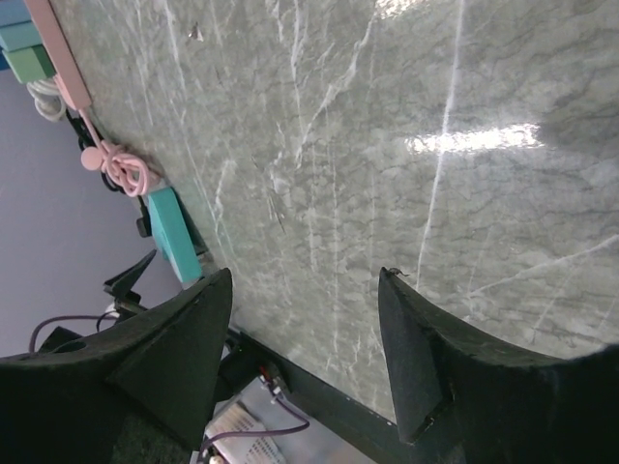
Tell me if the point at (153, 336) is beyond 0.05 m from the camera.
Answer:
Yes
